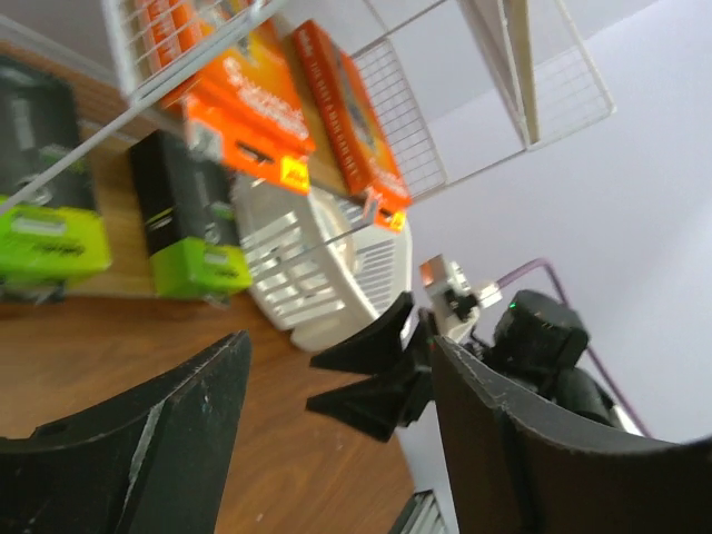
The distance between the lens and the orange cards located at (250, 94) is 0.231 metres.
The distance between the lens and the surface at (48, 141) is 0.346 metres.
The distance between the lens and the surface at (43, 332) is 0.354 metres.
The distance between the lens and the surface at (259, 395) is 0.559 metres.
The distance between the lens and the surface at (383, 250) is 0.868 metres.
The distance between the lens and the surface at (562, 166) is 0.816 metres.
